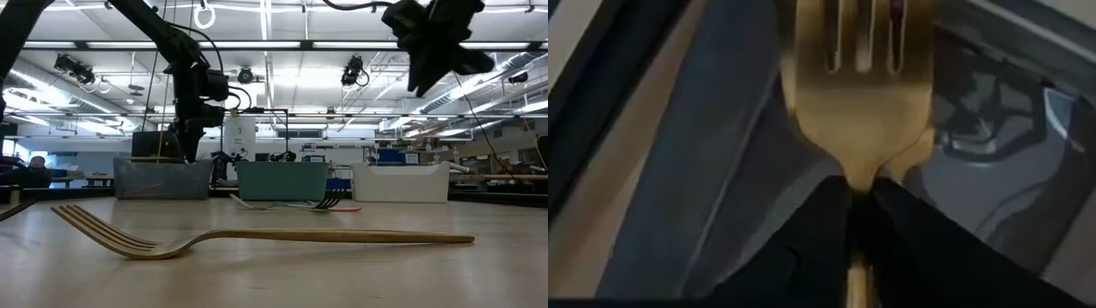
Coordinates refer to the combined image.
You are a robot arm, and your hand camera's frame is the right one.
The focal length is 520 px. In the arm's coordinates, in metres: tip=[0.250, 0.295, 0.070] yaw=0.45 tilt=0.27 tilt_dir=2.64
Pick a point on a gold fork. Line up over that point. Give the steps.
Gold fork: pixel (862, 48)
Where the gripper would land: (884, 141)
Error right in the picture ≈ -0.002 m
Error up in the picture ≈ 0.033 m
Picture right, in the arm's axes = (cos(yaw), sin(yaw)) = (cos(0.45), sin(0.45)) = (0.900, 0.435)
Picture up, in the arm's axes = (-sin(yaw), cos(yaw)) = (-0.435, 0.900)
Move = error right × picture right + error up × picture up = -0.002 × (0.900, 0.435) + 0.033 × (-0.435, 0.900) = (-0.016, 0.029) m
Goal = tip + move = (0.250, 0.295) + (-0.016, 0.029) = (0.234, 0.324) m
Length of the move = √((-0.016)² + 0.029²) = 0.033 m
Lined up before the move (within 0.02 m)? 0.033 ≥ 0.02, so no
